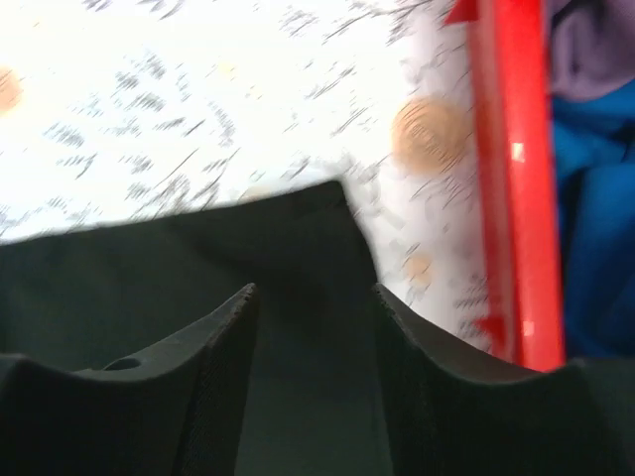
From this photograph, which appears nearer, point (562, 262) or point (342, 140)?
point (562, 262)

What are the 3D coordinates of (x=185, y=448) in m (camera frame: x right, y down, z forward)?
(-0.024, 0.037, 0.070)

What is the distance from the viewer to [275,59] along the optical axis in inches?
7.59

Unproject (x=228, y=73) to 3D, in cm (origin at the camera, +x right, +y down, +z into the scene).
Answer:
(-4.5, -8.4, 19.4)

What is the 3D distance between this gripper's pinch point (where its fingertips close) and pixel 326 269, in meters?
0.054

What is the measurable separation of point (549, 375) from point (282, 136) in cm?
17.7

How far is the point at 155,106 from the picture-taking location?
197mm

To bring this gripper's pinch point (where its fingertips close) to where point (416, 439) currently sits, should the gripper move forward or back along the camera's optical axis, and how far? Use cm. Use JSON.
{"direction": "back", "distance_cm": 6.8}

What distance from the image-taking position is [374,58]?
191mm

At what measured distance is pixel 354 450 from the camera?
8.49 inches

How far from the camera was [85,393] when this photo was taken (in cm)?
4.4

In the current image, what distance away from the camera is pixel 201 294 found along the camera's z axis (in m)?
0.206

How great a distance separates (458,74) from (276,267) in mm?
133

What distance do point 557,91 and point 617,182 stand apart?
5.2 centimetres

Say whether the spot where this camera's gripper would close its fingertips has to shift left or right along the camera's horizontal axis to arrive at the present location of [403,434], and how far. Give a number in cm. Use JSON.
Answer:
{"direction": "right", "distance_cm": 2.2}

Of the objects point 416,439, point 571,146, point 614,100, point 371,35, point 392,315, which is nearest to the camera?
point 416,439

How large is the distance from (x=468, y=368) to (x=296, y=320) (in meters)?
0.142

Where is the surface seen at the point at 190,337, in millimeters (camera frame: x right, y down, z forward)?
(-30, 23, 93)

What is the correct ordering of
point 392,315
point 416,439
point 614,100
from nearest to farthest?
point 416,439
point 392,315
point 614,100

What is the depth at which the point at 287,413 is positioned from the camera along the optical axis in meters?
0.216

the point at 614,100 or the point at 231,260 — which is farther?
the point at 231,260

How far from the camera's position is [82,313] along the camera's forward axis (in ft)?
0.684

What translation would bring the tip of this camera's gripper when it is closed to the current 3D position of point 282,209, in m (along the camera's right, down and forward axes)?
(-0.017, -0.036, 0.051)

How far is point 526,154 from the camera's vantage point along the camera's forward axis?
0.397 ft

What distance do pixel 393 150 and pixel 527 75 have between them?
3.27 inches

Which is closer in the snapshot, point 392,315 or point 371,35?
point 392,315

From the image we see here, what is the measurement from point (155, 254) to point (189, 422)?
0.149 metres
